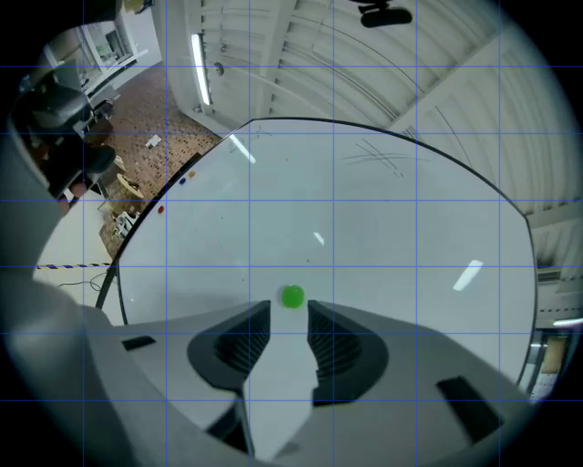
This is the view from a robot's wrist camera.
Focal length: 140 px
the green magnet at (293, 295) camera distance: 17.2 cm
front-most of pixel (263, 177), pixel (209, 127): Pixel (263, 177)
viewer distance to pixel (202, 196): 32.8 cm
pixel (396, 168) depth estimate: 24.2 cm
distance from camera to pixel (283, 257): 20.4 cm
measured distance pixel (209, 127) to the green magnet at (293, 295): 351.7 cm
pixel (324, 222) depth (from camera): 21.7 cm
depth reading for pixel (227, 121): 236.3 cm
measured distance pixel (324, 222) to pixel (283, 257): 8.6 cm
